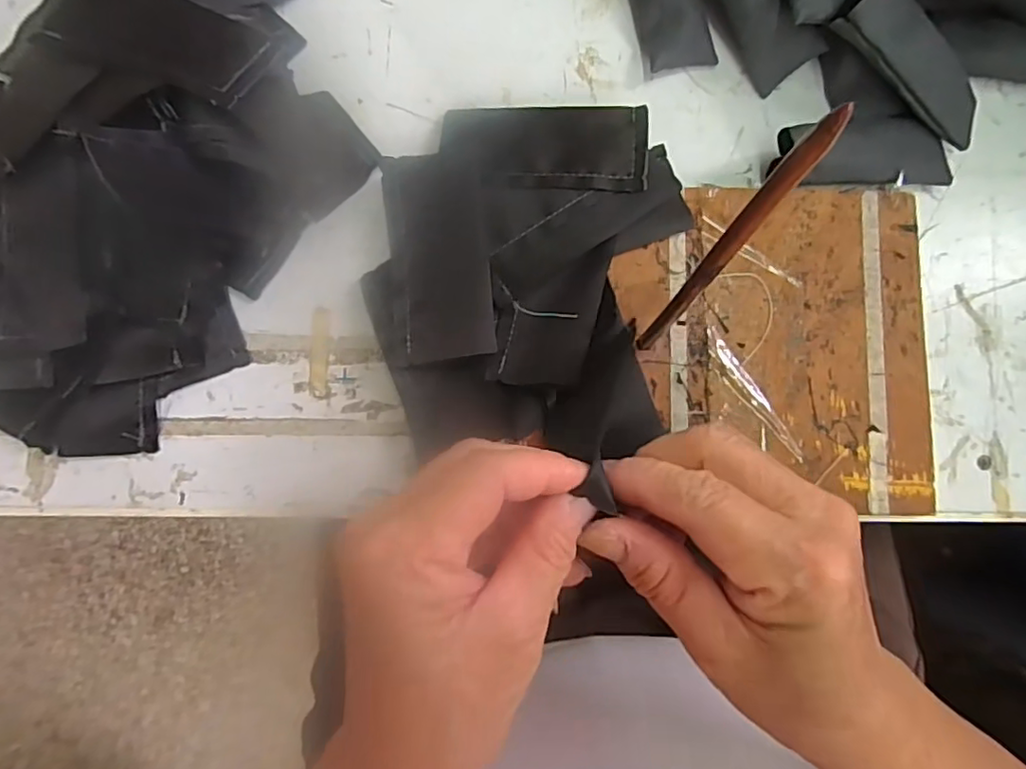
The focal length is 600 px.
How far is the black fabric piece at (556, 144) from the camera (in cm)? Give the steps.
Opposite edges: (438, 149), (648, 149)
True size ~ 11.7 cm
Apparent size = 648 - 438 = 210 px
Depth = focal length * true size / apparent size = 600 * 11.7 / 210 = 33.4 cm
